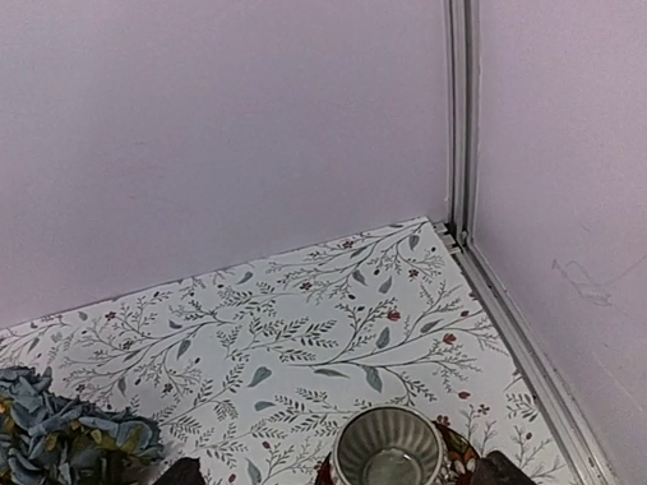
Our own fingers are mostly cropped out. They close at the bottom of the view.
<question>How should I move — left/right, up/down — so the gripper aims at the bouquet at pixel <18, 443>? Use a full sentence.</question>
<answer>Lining up the fingers on the bouquet at pixel <18, 443> means moving them 31.5 cm left and 22.1 cm down.</answer>
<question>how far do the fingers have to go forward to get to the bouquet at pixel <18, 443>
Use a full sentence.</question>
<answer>The bouquet at pixel <18, 443> lies ahead of the gripper tips, along the gripper axis, by 15.5 cm.</answer>
